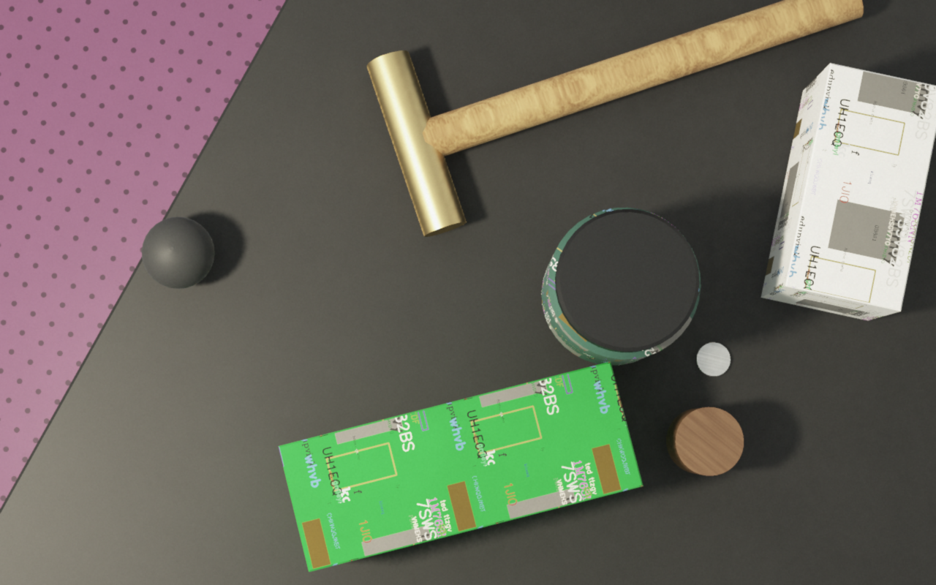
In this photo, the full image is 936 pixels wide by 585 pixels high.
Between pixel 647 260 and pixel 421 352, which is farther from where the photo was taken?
pixel 421 352

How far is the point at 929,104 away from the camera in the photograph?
3.013 feet

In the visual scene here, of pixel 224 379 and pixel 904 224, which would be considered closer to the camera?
pixel 904 224

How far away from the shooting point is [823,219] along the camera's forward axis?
2.994 ft

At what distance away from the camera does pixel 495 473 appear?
2.975 ft

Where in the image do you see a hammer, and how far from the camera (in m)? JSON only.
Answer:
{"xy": [566, 93], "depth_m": 0.971}

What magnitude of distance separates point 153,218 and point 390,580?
1028mm

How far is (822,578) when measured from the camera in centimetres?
97.1

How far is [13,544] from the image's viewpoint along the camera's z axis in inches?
38.28

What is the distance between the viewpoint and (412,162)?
0.968 meters

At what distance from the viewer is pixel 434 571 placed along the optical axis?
97.1cm

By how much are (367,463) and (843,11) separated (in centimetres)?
39.4

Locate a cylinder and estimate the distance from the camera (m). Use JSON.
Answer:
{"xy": [705, 441], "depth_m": 0.935}

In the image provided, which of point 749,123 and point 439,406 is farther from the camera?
point 749,123

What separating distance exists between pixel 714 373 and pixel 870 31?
0.233m

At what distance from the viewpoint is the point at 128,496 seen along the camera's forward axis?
0.975m

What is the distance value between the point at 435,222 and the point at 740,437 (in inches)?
8.59

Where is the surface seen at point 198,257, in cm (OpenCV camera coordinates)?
(-15.8, -2.0, 95.1)

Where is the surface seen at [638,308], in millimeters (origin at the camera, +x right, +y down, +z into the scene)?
(93, 9, 878)
